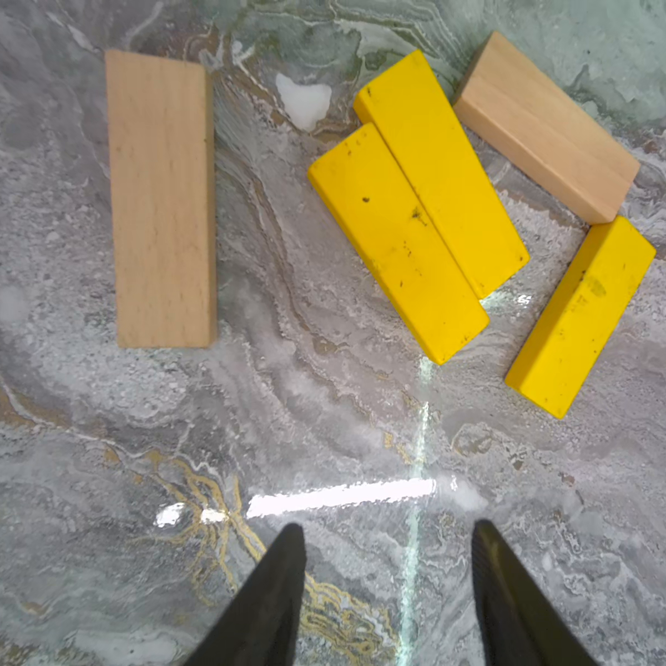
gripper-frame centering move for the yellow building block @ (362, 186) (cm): 1 left, then 7 up
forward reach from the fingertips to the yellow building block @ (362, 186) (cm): 9
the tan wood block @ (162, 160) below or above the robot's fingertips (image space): above
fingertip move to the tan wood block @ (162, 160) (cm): 8 left, then 8 up, then 7 forward
